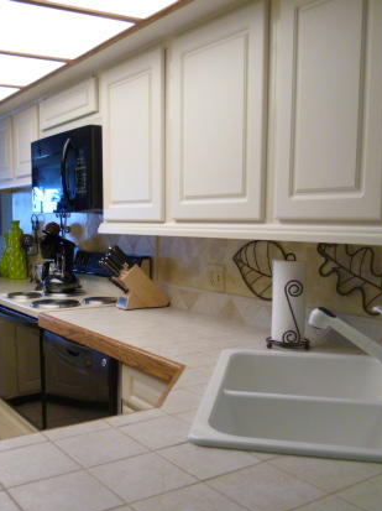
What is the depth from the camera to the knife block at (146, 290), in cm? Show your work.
Edge pixels: (117, 301), (169, 301)
True span parallel to the image plane: about 28.3 cm
Span in the image = 169 - 117 = 52 px
Focal length: about 550 px
Distance from the camera = focal length * true span / span in the image = 550 * 28.3 / 52 = 299.3 cm
